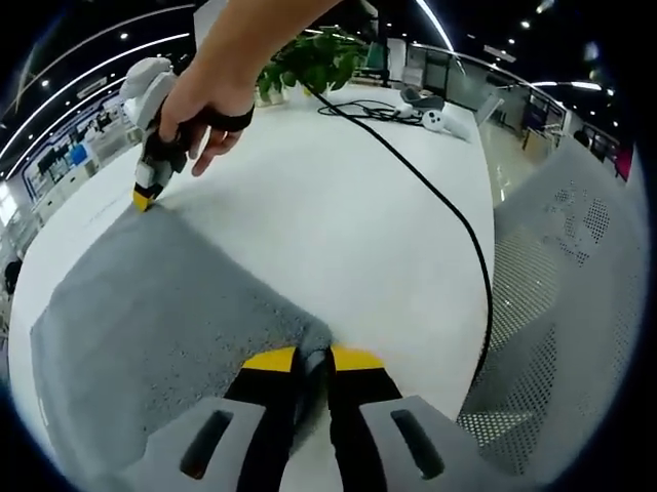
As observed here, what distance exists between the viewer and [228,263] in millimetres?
166

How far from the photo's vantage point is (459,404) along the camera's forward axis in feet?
0.30

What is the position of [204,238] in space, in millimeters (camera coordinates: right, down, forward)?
(-119, -10, 195)

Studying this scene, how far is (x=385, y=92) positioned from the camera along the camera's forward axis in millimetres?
1011

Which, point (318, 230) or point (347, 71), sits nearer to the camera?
point (318, 230)

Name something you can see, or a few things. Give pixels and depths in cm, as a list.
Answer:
- plant (318, 62): 45.6 cm
- white tabletop (339, 205): 22.8 cm

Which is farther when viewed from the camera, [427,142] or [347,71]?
[347,71]

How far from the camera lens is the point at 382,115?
481mm

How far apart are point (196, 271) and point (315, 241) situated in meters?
0.11

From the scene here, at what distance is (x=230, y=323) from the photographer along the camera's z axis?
0.13m

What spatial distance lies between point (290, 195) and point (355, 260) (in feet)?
0.38

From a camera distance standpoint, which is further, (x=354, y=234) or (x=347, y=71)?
(x=347, y=71)

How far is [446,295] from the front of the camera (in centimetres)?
15.0

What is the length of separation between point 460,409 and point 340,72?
72.5 centimetres

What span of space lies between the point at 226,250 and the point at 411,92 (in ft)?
2.69

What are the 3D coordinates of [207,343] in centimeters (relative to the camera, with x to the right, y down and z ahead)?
(-7.4, 6.1, 11.5)

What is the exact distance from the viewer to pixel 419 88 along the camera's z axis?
4.93 metres

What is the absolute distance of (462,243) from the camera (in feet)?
0.62
